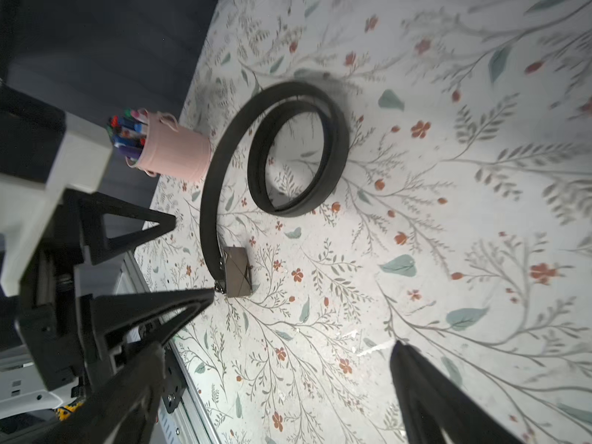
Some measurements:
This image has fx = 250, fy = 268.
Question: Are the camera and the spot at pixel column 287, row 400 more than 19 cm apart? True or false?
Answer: true

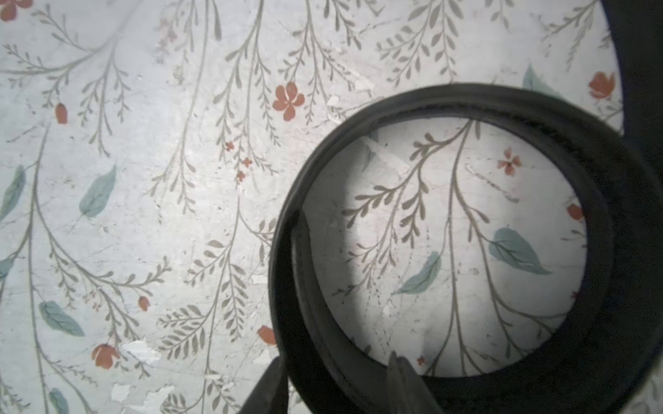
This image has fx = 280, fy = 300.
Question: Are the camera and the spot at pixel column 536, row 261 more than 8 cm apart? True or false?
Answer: true

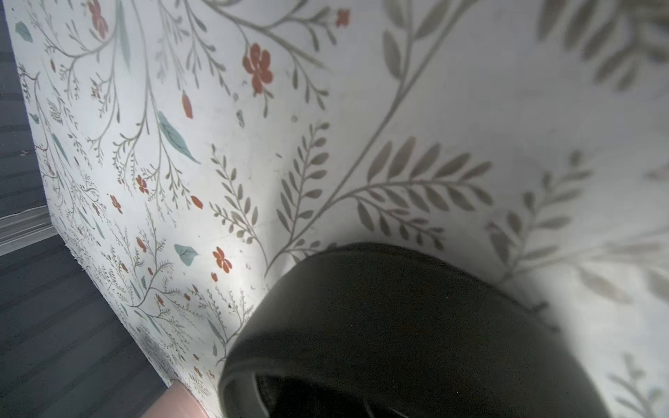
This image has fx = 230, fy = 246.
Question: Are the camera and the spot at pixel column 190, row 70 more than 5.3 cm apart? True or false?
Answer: true

